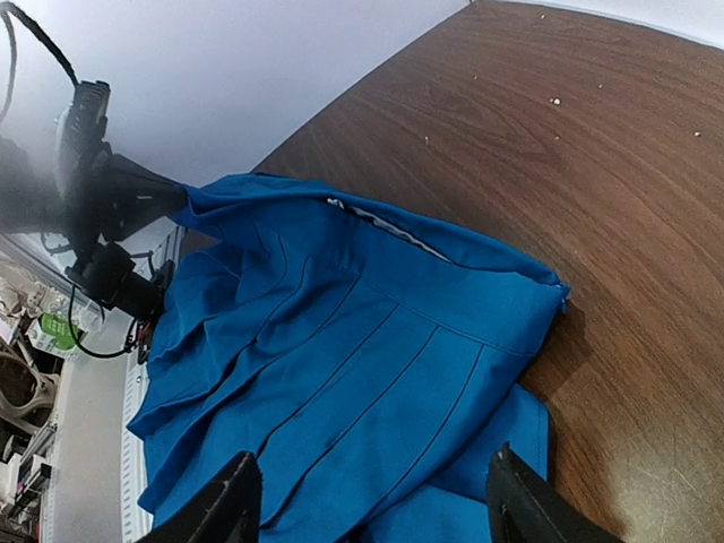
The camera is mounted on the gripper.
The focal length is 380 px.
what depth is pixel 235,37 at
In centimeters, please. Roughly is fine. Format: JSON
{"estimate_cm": 53}
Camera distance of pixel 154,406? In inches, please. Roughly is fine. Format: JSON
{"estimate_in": 14}
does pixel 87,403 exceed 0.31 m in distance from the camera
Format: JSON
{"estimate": true}
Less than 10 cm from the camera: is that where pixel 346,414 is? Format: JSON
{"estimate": false}
